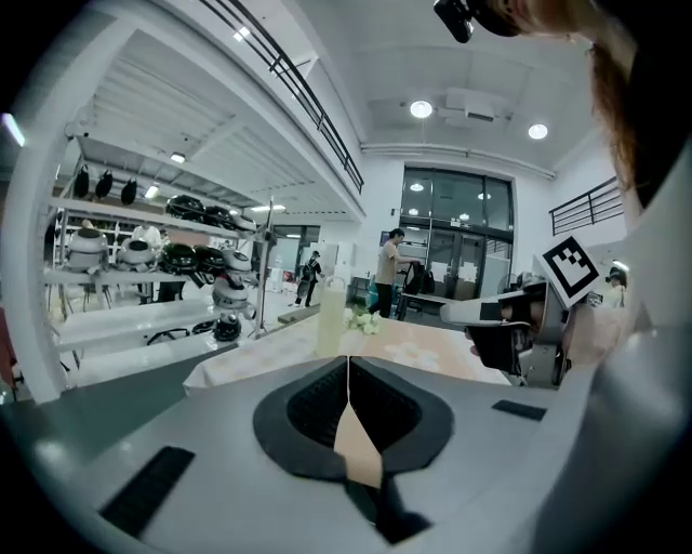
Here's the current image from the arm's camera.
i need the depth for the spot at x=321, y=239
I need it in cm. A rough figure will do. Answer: 522 cm
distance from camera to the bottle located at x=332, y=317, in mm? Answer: 390 mm
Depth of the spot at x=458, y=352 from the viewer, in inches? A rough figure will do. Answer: 19 in
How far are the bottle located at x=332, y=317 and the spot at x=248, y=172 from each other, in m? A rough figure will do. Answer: 3.77 m
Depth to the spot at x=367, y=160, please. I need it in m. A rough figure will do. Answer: 4.76 m
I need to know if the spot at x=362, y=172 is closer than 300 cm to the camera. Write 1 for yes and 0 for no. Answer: 0
